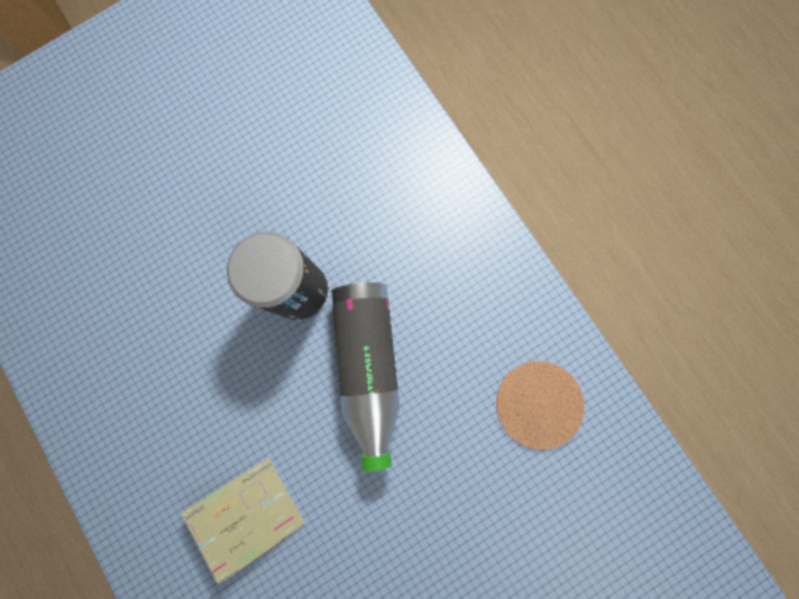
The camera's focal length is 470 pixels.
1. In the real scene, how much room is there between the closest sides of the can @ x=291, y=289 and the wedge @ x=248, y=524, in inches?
5.8
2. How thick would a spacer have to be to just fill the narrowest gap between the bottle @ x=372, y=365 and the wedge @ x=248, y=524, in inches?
3.4
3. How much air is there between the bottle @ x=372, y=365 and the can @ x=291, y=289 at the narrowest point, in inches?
0.3
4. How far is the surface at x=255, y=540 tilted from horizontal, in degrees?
16
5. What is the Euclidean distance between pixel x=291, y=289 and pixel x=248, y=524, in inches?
10.0
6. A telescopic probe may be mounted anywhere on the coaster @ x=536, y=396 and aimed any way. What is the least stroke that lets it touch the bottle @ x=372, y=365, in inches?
4.0
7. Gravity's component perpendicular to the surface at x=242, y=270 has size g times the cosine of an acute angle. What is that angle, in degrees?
0
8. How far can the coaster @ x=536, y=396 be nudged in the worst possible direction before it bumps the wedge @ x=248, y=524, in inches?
8.9
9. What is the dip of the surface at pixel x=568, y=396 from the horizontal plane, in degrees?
0
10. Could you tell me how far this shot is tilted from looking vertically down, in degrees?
8
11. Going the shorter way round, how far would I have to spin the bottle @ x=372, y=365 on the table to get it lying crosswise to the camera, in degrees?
84
